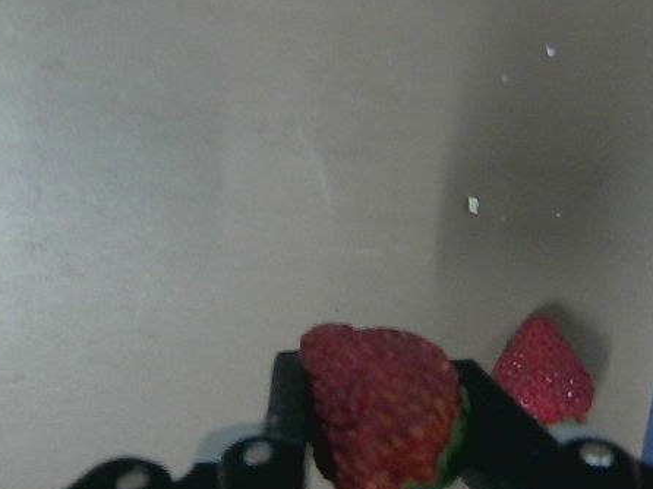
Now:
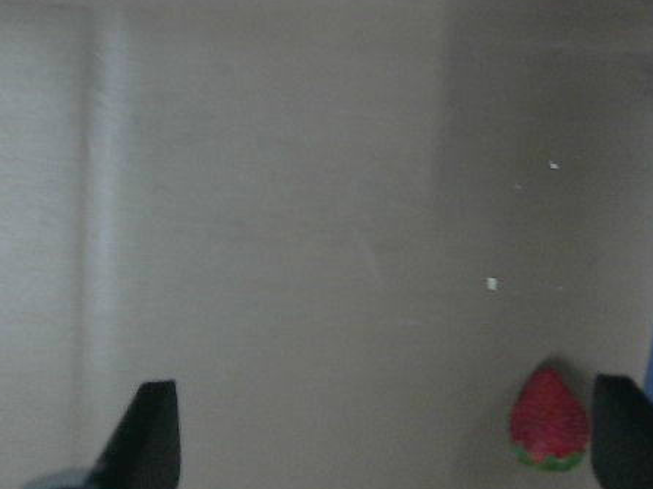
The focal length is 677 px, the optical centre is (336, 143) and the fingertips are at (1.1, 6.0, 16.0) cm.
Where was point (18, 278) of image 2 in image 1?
out of view
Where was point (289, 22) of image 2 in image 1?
out of view
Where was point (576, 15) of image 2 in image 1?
out of view
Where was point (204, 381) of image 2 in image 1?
[113, 320]
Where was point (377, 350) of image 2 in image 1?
[328, 287]
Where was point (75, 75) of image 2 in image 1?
out of view
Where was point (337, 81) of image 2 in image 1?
out of view
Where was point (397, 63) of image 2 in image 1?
out of view
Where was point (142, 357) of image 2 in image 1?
[34, 286]
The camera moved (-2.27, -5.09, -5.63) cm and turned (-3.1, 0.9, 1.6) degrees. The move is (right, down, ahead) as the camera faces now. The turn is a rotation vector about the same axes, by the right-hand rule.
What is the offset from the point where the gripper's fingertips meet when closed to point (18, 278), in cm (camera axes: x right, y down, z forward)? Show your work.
Same point in image 1: out of view, so can't triangulate
Depth: about 27.1 cm
Right of the camera = (x - centre x) * depth / focal length = (18 - 336) * 27.1 / 677 = -12.7 cm
Down from the camera = (y - centre y) * depth / focal length = (278 - 143) * 27.1 / 677 = 5.4 cm
From the fingertips = (right, down, depth) - fingertips = (-12.7, 5.4, 27.1) - (1.1, 6.0, 16.0) = (-13.8, -0.6, 11.1) cm
Between the fingers? no
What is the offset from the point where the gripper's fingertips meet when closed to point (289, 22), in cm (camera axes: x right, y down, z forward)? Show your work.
Same point in image 1: out of view, so can't triangulate
Depth: about 25.4 cm
Right of the camera = (x - centre x) * depth / focal length = (289 - 336) * 25.4 / 677 = -1.8 cm
Down from the camera = (y - centre y) * depth / focal length = (22 - 143) * 25.4 / 677 = -4.5 cm
From the fingertips = (right, down, depth) - fingertips = (-1.8, -4.5, 25.4) - (1.1, 6.0, 16.0) = (-2.9, -10.5, 9.4) cm
Between the fingers? no
